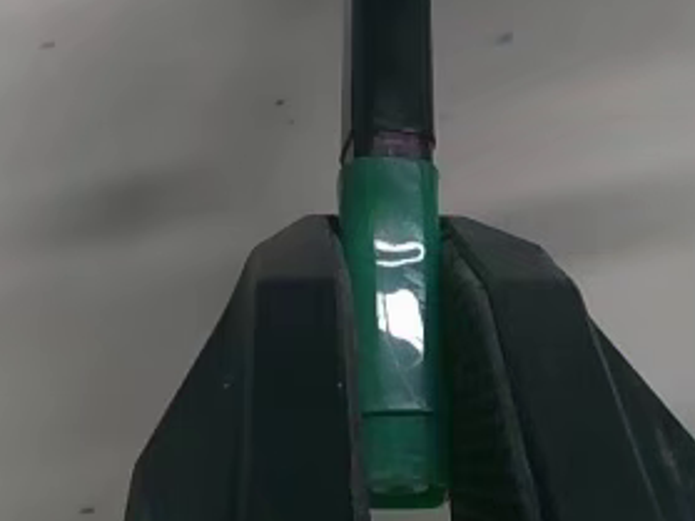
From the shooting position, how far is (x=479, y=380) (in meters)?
0.08

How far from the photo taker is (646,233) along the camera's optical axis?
17.1 centimetres

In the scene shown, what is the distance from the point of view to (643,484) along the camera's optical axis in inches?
2.62

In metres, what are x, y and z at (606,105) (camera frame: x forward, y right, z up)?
(0.185, 0.048, 0.029)

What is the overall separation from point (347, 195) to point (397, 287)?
0.01m

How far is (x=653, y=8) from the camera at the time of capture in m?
0.19

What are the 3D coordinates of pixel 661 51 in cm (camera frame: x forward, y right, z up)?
(18.8, 6.0, 4.0)

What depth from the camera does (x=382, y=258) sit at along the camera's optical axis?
95 mm

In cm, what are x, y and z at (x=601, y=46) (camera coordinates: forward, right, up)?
(19.2, 4.9, 4.2)

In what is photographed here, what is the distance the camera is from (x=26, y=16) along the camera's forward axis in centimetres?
24.6

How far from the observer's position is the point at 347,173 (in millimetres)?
100

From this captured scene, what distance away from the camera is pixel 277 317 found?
0.07 metres

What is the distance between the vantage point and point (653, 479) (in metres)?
0.07
